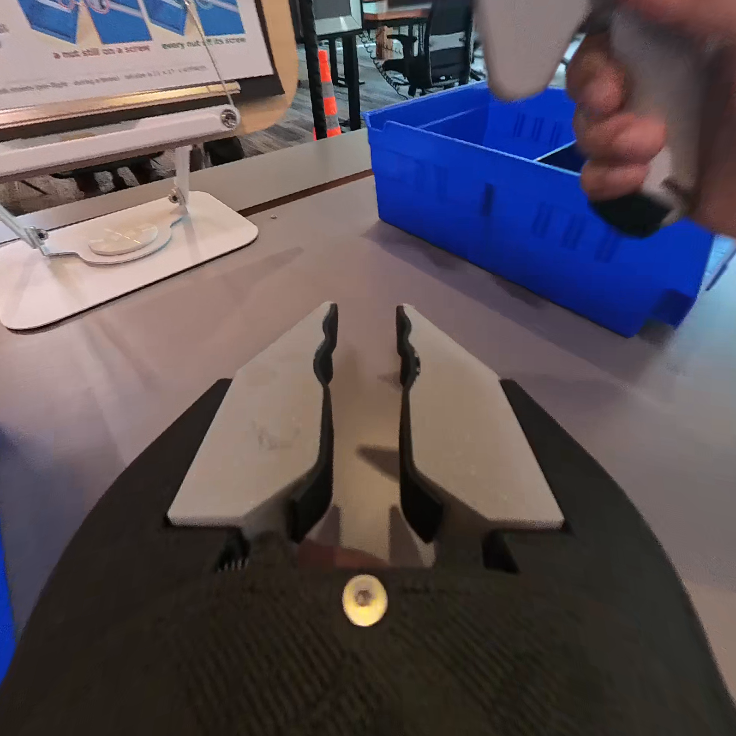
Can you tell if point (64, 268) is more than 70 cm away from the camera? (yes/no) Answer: no
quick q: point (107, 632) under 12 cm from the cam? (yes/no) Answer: yes
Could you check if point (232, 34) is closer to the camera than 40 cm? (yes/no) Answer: yes
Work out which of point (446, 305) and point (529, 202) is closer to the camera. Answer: point (529, 202)
